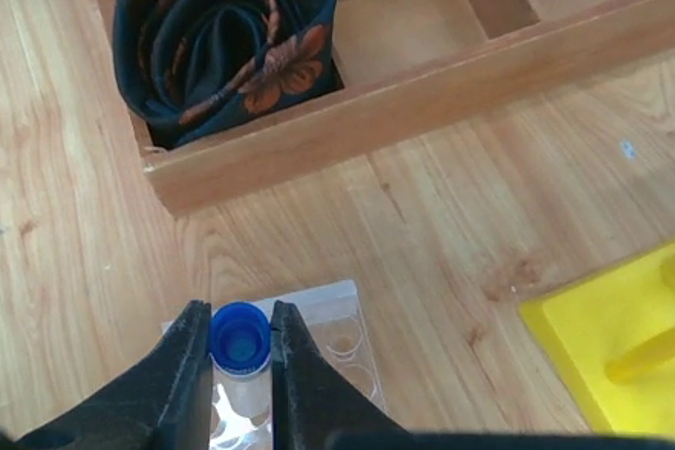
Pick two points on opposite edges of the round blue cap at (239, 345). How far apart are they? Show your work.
Real size ≈ 1.4 cm
Edge pixels: (239, 302), (239, 375)
Size in the image = 375 − 302 = 73 px
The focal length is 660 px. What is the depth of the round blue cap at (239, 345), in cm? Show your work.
Depth = focal length × real size / size in the image = 660 × 1.4 / 73 = 12.7 cm
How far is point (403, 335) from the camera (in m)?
0.272
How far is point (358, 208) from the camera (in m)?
0.295
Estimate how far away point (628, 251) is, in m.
0.274
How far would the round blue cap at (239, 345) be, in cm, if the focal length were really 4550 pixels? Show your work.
Depth = focal length × real size / size in the image = 4550 × 1.4 / 73 = 87.3 cm
